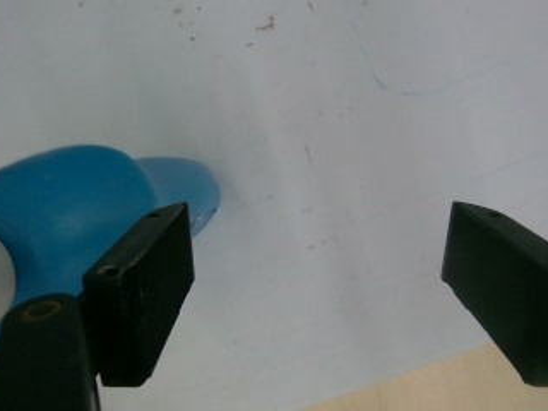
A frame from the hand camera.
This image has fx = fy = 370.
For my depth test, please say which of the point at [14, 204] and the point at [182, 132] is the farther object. The point at [182, 132] is farther.
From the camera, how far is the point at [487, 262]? 8.4cm.
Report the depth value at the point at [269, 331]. Maybe 28.0cm.
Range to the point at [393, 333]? 27.8cm or so.
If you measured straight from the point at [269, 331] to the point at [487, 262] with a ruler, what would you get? Approximately 21.9cm.
